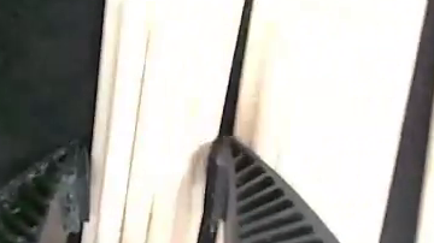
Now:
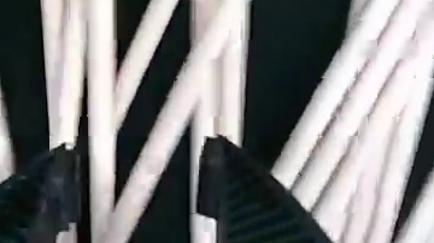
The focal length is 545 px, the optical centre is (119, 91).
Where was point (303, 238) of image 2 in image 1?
on the gripper
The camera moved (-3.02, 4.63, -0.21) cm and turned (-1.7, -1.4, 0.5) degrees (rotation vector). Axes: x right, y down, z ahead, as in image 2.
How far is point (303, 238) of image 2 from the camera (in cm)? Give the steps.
Same point in image 1: it moves with the camera, so can't triangulate
Estimated depth ≈ 9.6 cm
